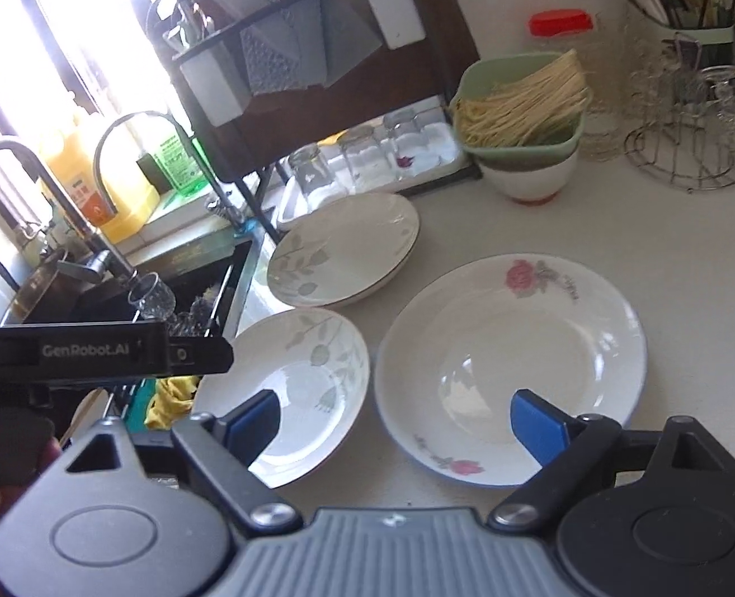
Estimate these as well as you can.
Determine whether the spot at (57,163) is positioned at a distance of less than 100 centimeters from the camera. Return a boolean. true
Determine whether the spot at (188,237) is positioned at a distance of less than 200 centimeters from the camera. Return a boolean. true
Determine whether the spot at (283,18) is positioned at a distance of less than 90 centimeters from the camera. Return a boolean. true
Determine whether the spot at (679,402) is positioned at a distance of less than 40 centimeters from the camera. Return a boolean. true
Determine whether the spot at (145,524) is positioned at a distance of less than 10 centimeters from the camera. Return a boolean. true
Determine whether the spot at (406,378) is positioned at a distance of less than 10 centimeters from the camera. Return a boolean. false
